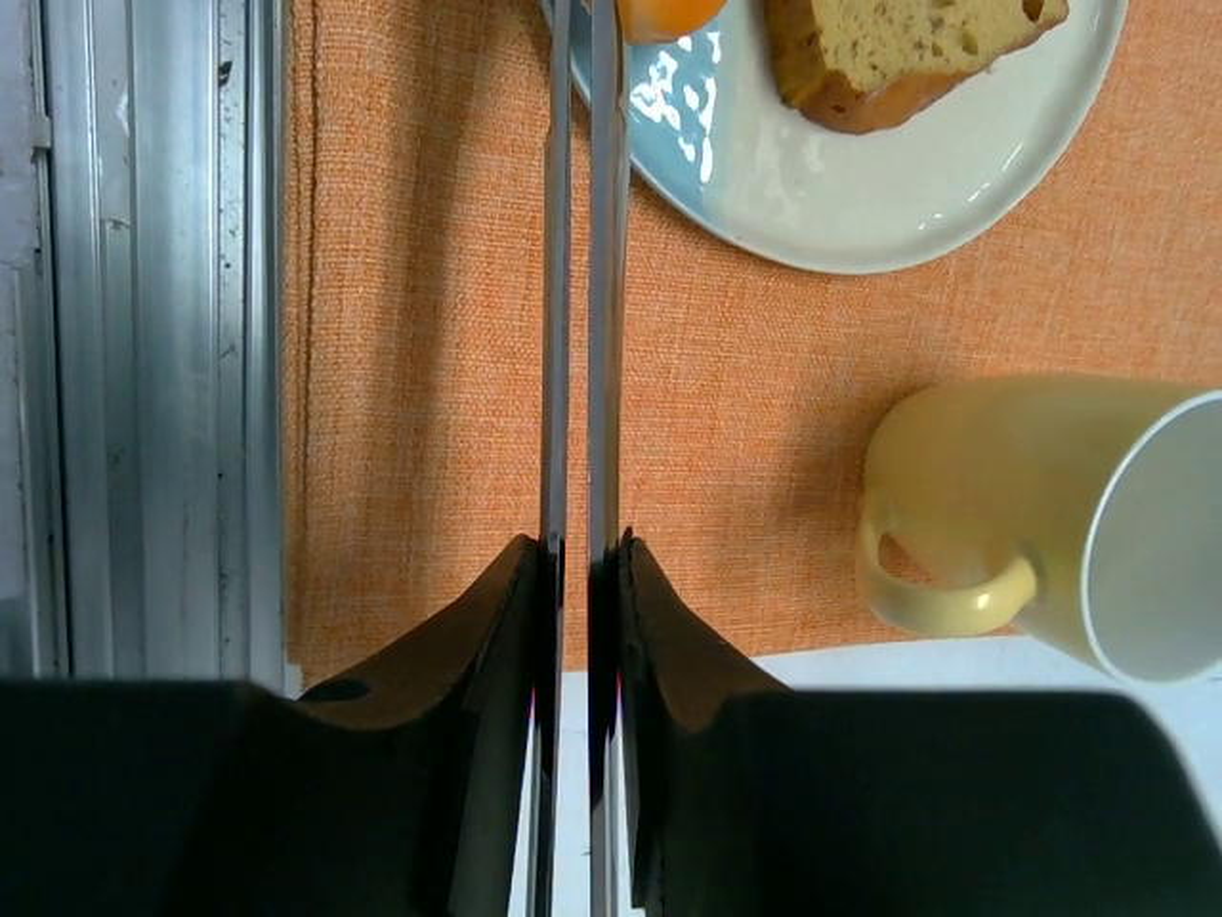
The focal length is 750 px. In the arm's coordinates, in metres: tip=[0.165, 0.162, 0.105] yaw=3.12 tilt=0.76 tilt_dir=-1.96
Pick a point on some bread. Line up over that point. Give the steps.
Bread: at (860, 65)
Where the gripper would land: (498, 473)
Error right in the picture ≈ 0.097 m
Error up in the picture ≈ 0.118 m
Picture right, in the arm's axes = (cos(yaw), sin(yaw)) = (cos(3.12), sin(3.12)) = (-1.000, 0.022)
Picture up, in the arm's axes = (-sin(yaw), cos(yaw)) = (-0.022, -1.000)
Move = error right × picture right + error up × picture up = 0.097 × (-1.000, 0.022) + 0.118 × (-0.022, -1.000) = (-0.100, -0.116) m
Target = tip + move = (0.165, 0.162) + (-0.100, -0.116) = (0.065, 0.046) m
Distance to move = √((-0.100)² + (-0.116)²) = 0.153 m
Lined up already (within 0.02 m)? 0.153 ≥ 0.02, so no
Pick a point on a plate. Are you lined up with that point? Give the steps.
Plate: at (804, 195)
Where the gripper would land: (498, 473)
Error right in the picture ≈ 0.098 m
Error up in the picture ≈ 0.087 m
Picture right, in the arm's axes = (cos(yaw), sin(yaw)) = (cos(3.12), sin(3.12)) = (-1.000, 0.022)
Picture up, in the arm's axes = (-sin(yaw), cos(yaw)) = (-0.022, -1.000)
Move = error right × picture right + error up × picture up = 0.098 × (-1.000, 0.022) + 0.087 × (-0.022, -1.000) = (-0.100, -0.085) m
Target = tip + move = (0.165, 0.162) + (-0.100, -0.085) = (0.065, 0.077) m
Distance to move = √((-0.100)² + (-0.085)²) = 0.131 m
Lined up (within 0.02 m)? 0.131 ≥ 0.02, so no
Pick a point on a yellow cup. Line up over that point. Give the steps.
Yellow cup: at (1058, 497)
Where the gripper would land: (498, 473)
Error right in the picture ≈ 0.122 m
Error up in the picture ≈ 0.005 m (as if seen from straight overhead; perspective puts the point's pixel below the landing spot)
Picture right, in the arm's axes = (cos(yaw), sin(yaw)) = (cos(3.12), sin(3.12)) = (-1.000, 0.022)
Picture up, in the arm's axes = (-sin(yaw), cos(yaw)) = (-0.022, -1.000)
Move = error right × picture right + error up × picture up = 0.122 × (-1.000, 0.022) + 0.005 × (-0.022, -1.000) = (-0.122, -0.002) m
Target = tip + move = (0.165, 0.162) + (-0.122, -0.002) = (0.043, 0.160) m
Distance to move = √((-0.122)² + (-0.002)²) = 0.122 m
Lined up already (within 0.02 m)? 0.122 ≥ 0.02, so no
